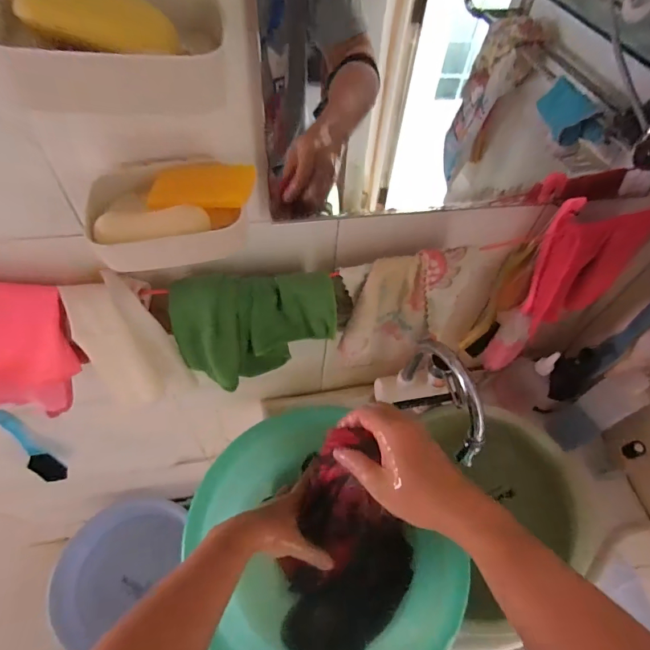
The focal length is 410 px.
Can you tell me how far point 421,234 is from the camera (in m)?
0.487

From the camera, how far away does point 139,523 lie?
0.981 m

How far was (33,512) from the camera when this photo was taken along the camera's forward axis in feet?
4.151

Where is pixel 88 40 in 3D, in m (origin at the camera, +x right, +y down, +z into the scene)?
(-0.131, -0.157, 0.238)

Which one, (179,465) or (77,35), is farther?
(179,465)

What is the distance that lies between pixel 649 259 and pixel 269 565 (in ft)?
2.329

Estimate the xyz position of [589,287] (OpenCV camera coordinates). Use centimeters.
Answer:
(35.7, -4.9, 54.9)

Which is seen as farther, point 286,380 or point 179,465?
point 179,465

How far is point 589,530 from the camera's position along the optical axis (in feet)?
2.354

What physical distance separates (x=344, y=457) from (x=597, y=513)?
0.620 meters

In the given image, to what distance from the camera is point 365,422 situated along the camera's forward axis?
36.8cm

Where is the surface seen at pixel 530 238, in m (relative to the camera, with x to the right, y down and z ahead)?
(0.257, -0.106, 0.511)

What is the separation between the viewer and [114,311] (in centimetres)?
41.6

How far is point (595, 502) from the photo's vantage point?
71.1 centimetres

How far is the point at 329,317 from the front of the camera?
45.6 cm

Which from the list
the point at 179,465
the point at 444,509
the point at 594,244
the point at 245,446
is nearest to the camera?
the point at 444,509

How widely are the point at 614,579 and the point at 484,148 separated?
939 millimetres

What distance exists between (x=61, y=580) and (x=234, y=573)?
2.462ft

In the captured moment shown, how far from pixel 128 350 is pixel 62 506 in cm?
121.0

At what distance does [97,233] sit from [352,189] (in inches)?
72.98

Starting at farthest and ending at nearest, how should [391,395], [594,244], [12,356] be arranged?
[391,395]
[594,244]
[12,356]

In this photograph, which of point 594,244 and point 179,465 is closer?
point 594,244

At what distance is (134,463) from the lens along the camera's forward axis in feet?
3.031
